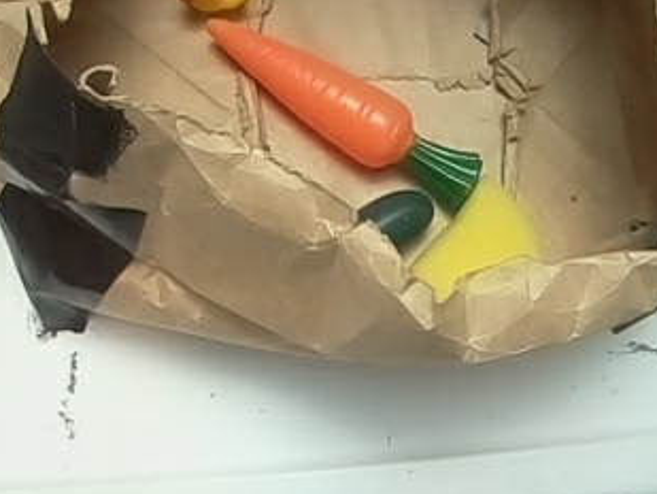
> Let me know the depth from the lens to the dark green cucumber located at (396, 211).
11.2 inches
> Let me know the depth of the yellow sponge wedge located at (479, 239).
11.2 inches
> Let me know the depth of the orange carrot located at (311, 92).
11.5 inches
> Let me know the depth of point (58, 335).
11.3 inches
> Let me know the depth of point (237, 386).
11.1 inches
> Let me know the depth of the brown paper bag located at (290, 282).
8.1 inches
